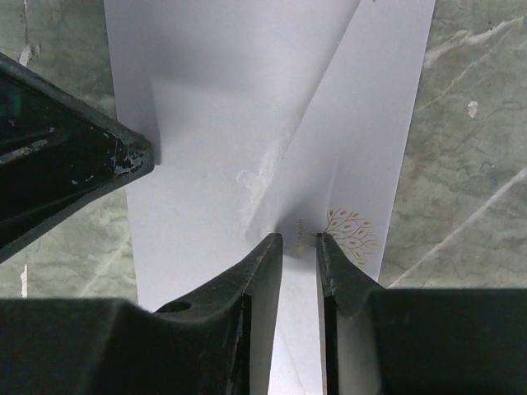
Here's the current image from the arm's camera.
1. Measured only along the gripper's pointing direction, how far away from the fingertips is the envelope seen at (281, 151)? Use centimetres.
1.9 centimeters in the pointing direction.
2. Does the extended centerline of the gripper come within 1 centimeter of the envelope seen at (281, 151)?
No
